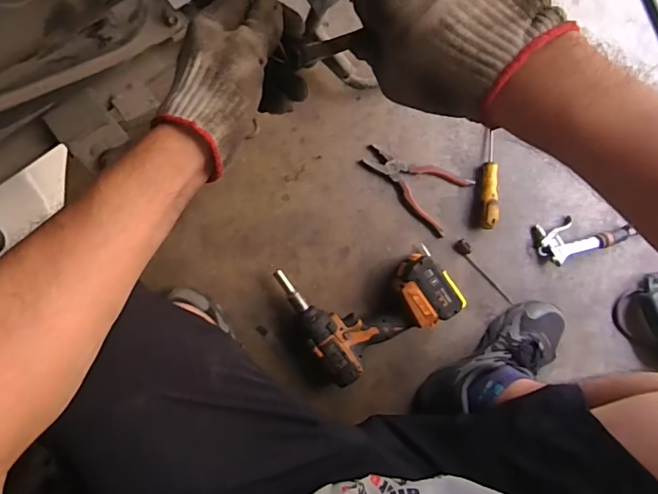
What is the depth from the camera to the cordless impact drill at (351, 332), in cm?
73.6
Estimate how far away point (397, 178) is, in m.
0.77
